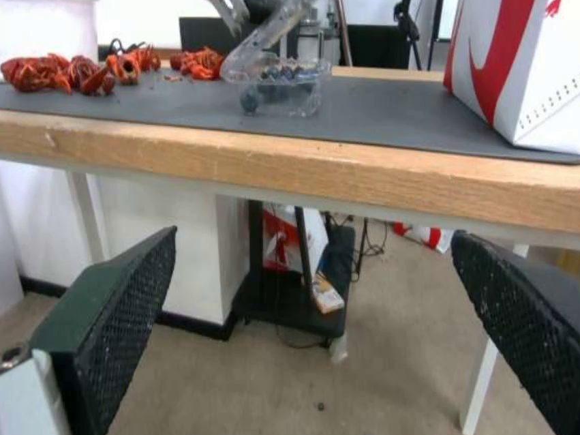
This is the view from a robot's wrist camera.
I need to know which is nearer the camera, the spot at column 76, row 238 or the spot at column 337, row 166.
the spot at column 337, row 166
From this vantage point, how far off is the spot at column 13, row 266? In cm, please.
about 138.1 cm
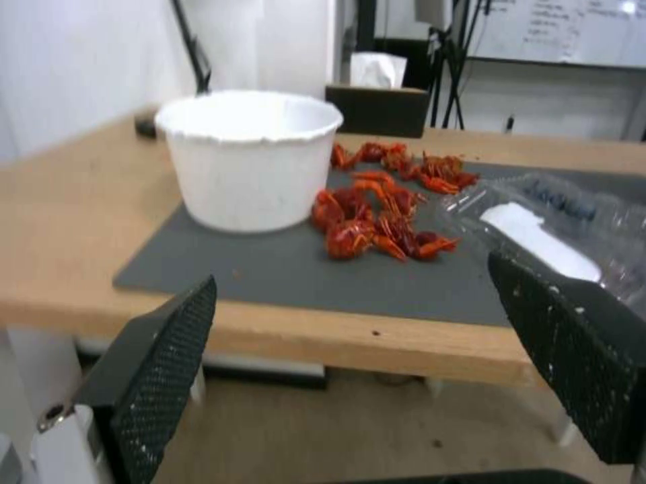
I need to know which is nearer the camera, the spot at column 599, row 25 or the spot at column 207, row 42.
the spot at column 207, row 42
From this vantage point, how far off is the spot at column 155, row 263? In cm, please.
about 34.2 cm
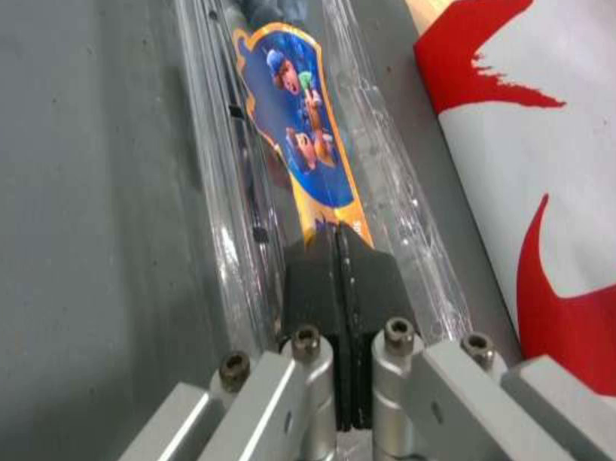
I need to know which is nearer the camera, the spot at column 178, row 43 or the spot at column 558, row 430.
the spot at column 558, row 430
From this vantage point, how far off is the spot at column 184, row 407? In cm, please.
about 8.1 cm
